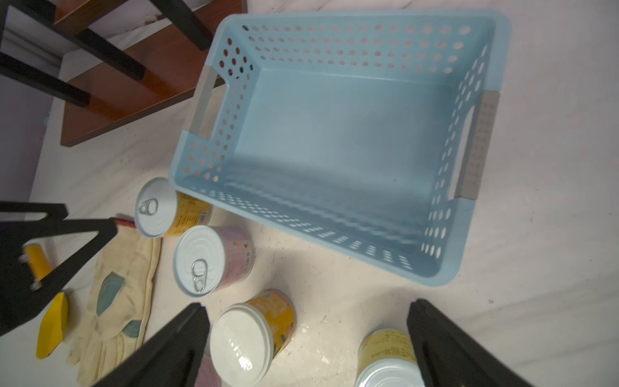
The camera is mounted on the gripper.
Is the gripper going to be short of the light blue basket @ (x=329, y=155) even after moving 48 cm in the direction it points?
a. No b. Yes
a
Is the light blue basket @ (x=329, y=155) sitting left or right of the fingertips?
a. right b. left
a
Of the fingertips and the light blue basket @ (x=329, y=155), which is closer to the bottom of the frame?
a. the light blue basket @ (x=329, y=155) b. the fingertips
b
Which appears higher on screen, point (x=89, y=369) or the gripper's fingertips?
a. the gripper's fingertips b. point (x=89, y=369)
a
